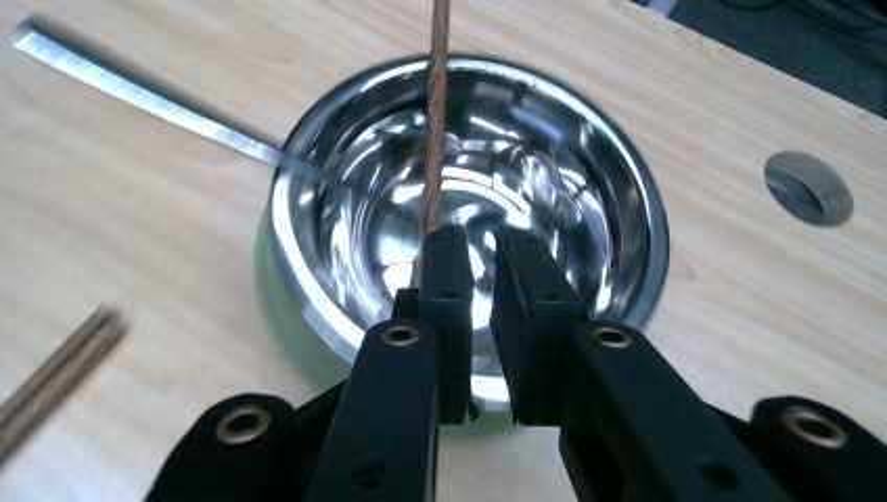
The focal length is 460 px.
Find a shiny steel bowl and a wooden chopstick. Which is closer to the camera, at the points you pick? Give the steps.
Shiny steel bowl: pixel (547, 174), depth ≈ 19.4 cm
Wooden chopstick: pixel (63, 371), depth ≈ 16.0 cm
Compare the depths: 16.0 < 19.4
Closer to the camera: wooden chopstick
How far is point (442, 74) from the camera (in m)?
0.177
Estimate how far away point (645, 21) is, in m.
0.293
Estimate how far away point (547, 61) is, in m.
0.267
